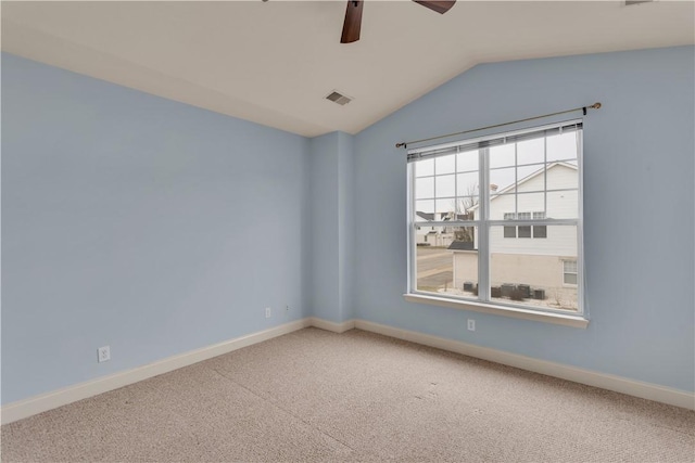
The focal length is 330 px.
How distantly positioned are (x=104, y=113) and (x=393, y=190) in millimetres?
2860

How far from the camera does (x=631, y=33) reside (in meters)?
2.30

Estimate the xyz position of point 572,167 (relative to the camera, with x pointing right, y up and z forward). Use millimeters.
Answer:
(1938, 551, 2807)

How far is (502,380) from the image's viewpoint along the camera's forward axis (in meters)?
2.78

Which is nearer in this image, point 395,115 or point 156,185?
point 156,185

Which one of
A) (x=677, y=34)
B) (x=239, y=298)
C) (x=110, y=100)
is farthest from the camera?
(x=239, y=298)

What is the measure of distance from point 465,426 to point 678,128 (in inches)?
102

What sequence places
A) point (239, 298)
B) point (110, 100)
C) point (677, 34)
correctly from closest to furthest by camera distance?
point (677, 34), point (110, 100), point (239, 298)

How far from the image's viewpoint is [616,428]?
6.89ft

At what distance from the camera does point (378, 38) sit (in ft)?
8.68

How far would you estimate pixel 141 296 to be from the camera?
2828 mm

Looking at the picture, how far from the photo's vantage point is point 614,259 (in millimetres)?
2582

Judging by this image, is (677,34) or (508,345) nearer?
(677,34)

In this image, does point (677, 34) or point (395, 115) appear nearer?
point (677, 34)

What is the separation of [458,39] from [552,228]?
1836 millimetres

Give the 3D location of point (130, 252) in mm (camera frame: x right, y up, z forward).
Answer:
(-1835, -175, 2764)

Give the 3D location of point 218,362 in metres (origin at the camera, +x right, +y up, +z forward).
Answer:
(-1.25, -1.28, 3.18)

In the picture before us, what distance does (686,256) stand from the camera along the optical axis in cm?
231

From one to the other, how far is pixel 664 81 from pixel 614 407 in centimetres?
240

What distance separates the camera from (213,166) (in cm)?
336

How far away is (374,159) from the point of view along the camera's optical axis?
13.4 ft

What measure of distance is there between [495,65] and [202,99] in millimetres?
2805

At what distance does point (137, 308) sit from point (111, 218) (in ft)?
2.59
